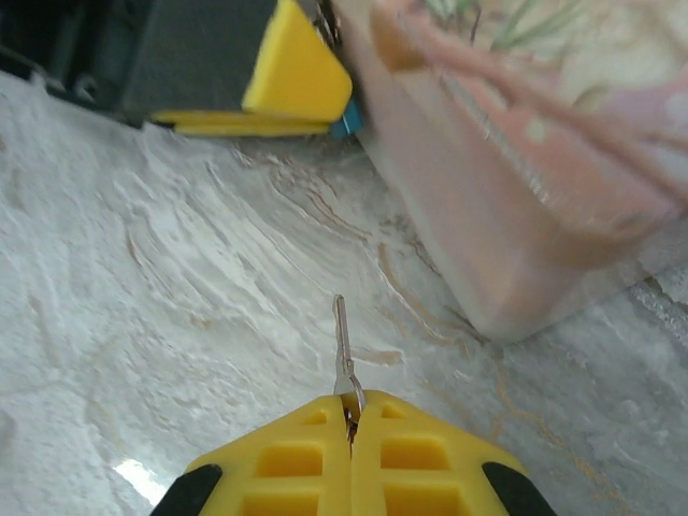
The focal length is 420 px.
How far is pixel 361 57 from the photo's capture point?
131mm

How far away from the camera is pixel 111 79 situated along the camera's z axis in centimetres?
11.7

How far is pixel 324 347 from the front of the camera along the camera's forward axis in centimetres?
17.7

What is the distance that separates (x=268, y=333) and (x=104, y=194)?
133mm

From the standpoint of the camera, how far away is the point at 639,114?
3.58 inches

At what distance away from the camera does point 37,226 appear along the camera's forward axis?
23.5cm

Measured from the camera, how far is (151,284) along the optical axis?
206 mm

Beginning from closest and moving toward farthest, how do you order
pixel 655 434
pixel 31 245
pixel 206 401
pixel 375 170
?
pixel 655 434, pixel 206 401, pixel 375 170, pixel 31 245

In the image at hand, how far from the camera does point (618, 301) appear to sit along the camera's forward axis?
16.2 cm

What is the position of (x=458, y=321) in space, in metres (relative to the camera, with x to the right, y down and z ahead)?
(0.046, 0.026, 0.171)

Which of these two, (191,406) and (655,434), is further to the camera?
(191,406)

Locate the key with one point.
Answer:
(342, 348)

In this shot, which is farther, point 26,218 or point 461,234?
point 26,218

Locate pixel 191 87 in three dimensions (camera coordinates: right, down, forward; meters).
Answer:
(-0.043, -0.048, 0.117)

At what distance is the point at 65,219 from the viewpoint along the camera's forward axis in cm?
23.3

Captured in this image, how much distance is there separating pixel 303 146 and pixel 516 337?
5.50 inches

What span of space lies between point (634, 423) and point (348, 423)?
12.5 centimetres

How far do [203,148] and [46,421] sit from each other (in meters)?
0.153
